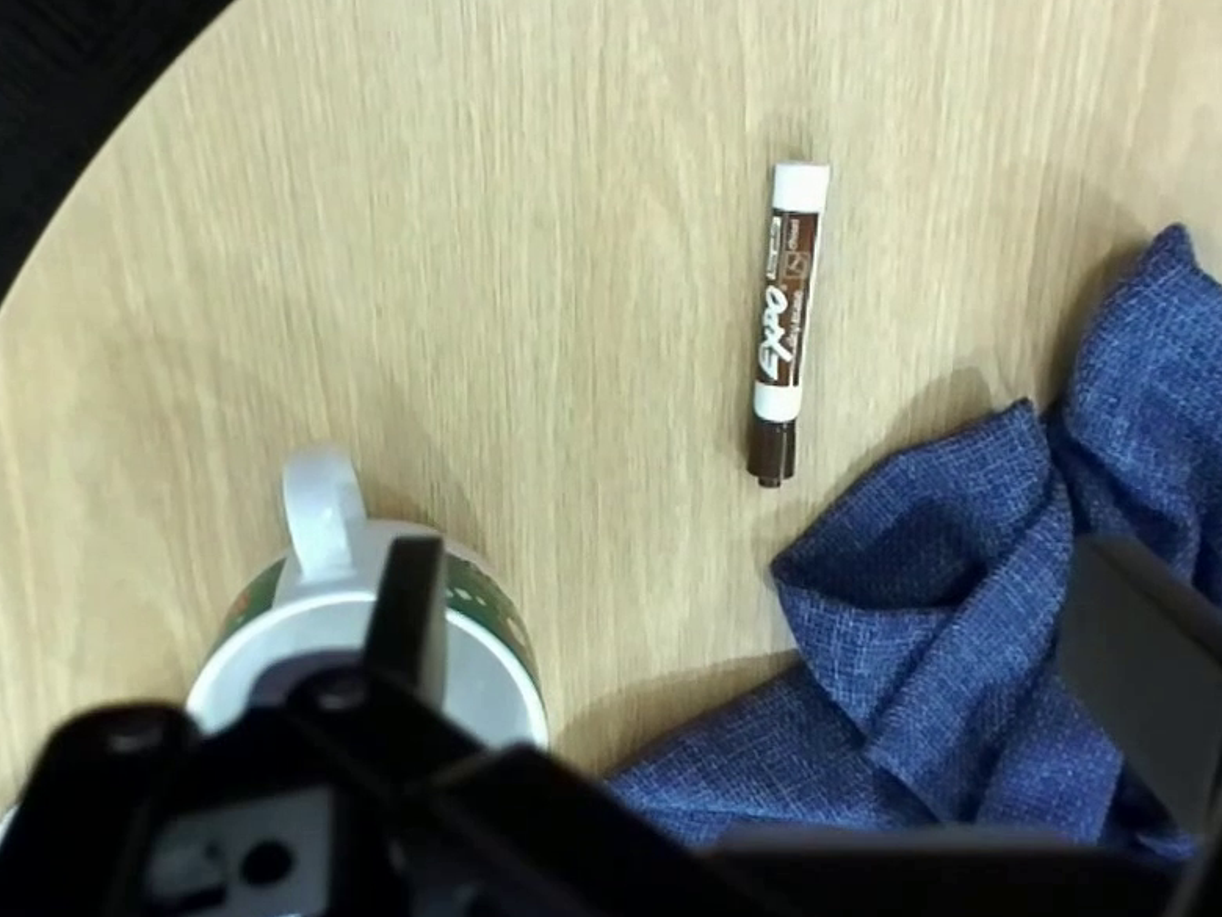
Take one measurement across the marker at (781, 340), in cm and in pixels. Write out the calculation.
Physical size ≈ 11.7 cm
Edges: (764, 486), (802, 164)
Apparent size = √((802 - 764)² + (486 - 164)²) = 324 px
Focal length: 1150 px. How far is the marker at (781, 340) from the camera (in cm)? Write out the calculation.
Depth = focal length × physical size / apparent size = 1150 × 11.7 / 324 = 41.5 cm
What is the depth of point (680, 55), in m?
0.388
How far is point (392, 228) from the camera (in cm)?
40.2
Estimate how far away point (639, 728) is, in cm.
48.0
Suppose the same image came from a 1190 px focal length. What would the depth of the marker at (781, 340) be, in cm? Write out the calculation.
Depth = focal length × physical size / apparent size = 1190 × 11.7 / 324 = 43.0 cm
